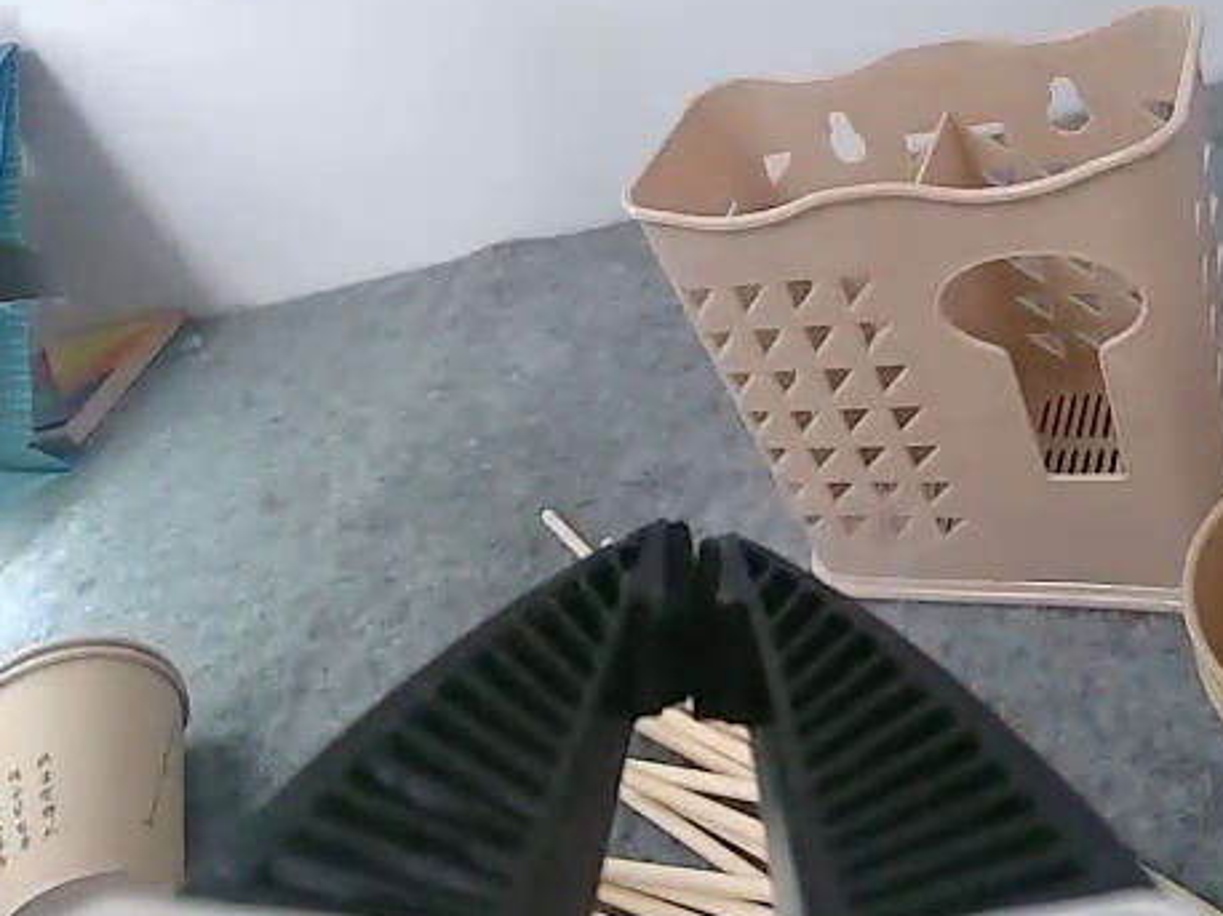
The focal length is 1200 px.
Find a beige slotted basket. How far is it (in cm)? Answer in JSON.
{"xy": [954, 348], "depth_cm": 31.2}
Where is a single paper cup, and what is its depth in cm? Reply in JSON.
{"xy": [73, 773], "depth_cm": 36.8}
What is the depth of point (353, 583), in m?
0.496
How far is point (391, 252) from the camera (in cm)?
70.8
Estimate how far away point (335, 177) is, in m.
0.680
